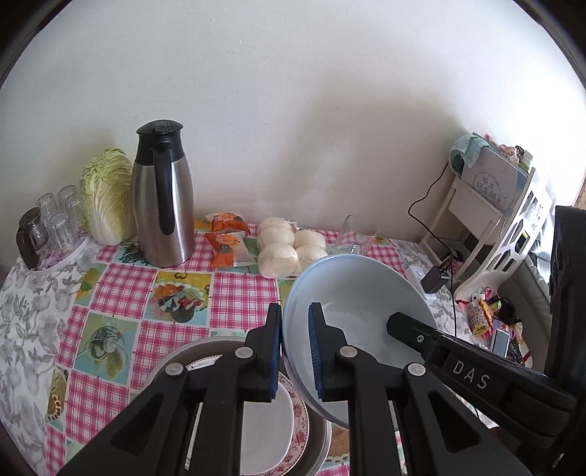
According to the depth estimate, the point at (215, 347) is 27.3 centimetres from the camera.
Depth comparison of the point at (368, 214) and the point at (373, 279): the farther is the point at (368, 214).
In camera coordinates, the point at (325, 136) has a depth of 49.0 centimetres.
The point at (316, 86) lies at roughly 40.0 centimetres from the camera.
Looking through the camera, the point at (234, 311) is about 37.7 centimetres away.
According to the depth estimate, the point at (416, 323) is 13.4 centimetres from the camera.
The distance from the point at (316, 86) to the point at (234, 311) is 49.8 centimetres.
